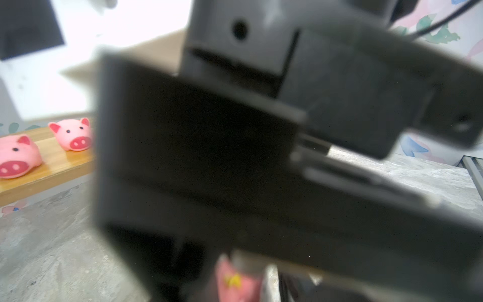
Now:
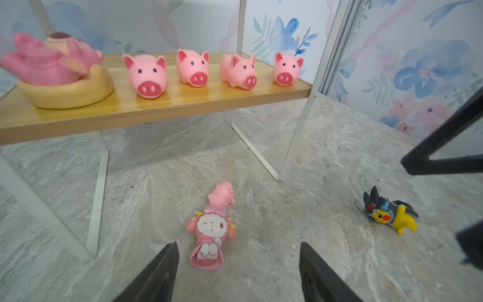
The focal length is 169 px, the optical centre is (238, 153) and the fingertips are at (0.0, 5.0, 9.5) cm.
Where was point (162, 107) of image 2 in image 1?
[30, 182]
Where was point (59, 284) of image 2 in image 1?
out of view
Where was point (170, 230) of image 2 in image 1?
out of view
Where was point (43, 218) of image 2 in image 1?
out of view
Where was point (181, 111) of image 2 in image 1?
[58, 178]
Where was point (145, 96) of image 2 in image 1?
[7, 177]
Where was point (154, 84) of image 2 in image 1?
[17, 162]
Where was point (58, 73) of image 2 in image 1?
out of view
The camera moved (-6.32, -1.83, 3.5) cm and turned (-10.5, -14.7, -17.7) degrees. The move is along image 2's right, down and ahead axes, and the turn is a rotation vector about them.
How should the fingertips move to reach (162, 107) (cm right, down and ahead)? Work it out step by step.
In image 1: (30, 182)
Lens distortion: small
With the camera's turn undone = (30, 182) rotated by (10.5, 14.7, 17.7) degrees = (117, 103)
Parallax in x = 117 - 162 = -45 px
Pixels from centre = 117 - 238 = -121 px
Depth = (focal length * move right - pixels from centre * move ahead) / parallax = (169 * (-6.32) - (-121) * 3.5) / (-45) = (-1068.08 - (-423.5)) / (-45) = -644.58 / (-45) = 14.3 cm
Right of the camera ≈ -6.4 cm
Down from the camera ≈ -3.7 cm
Offset = (right, down, depth) - fingertips = (-6.4, -3.7, 14.3) - (0.0, 5.0, 9.5) = (-6.4, -8.7, 4.8) cm
If I closed now, would that point be between the fingertips? no
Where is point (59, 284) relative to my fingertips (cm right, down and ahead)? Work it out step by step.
In image 1: out of view, so can't triangulate
Depth ≈ 17.8 cm
Right of the camera ≈ -18.9 cm
Down from the camera ≈ 12.9 cm
Offset = (right, down, depth) - fingertips = (-18.9, 12.9, 17.8) - (0.0, 5.0, 9.5) = (-18.9, 7.9, 8.3) cm
If I closed now, would that point be between the fingertips? no
